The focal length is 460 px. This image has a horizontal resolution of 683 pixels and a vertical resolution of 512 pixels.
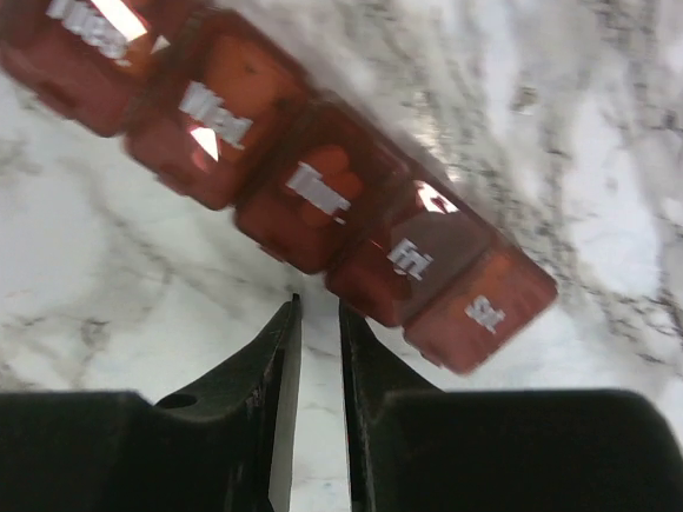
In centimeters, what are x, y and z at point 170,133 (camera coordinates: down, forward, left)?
(-2.5, 9.5, 3.6)

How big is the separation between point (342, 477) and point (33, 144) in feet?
0.551

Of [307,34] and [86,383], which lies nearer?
[307,34]

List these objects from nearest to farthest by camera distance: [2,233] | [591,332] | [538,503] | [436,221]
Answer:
[538,503], [436,221], [2,233], [591,332]

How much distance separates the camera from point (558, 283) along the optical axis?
15.3cm

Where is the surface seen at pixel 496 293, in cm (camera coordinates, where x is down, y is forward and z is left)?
(0.9, 11.0, -3.7)

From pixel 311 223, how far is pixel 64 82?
57 millimetres

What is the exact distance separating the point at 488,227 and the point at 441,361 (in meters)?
0.036

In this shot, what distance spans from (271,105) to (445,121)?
5.3 centimetres

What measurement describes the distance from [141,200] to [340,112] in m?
0.069

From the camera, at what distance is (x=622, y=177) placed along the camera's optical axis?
13.5 cm

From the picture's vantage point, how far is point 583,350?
16.8 centimetres

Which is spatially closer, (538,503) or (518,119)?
(538,503)

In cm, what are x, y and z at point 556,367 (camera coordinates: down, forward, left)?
(4.2, 17.2, -8.0)

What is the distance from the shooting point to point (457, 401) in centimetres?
3.4

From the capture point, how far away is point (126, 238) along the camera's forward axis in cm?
13.7

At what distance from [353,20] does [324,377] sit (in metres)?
0.117

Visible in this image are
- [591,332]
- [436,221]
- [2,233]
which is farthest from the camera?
[591,332]

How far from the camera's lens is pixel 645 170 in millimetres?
134

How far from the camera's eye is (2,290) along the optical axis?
14.5 centimetres

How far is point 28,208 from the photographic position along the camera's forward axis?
13.2 centimetres

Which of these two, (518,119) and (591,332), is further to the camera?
(591,332)

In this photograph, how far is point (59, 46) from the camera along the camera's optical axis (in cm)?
8.7
